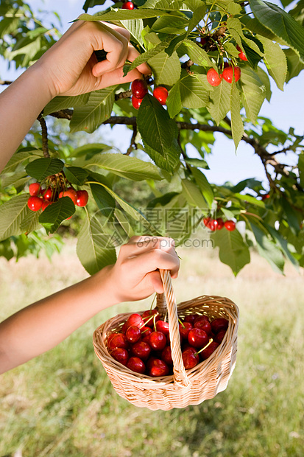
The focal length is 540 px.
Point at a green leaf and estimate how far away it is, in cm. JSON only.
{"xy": [123, 166], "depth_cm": 70.0}
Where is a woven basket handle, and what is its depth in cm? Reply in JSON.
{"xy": [173, 329], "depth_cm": 63.6}
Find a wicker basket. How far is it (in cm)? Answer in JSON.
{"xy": [181, 377], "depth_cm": 62.9}
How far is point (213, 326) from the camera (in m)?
0.766
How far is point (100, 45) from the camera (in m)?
0.551
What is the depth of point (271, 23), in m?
0.454
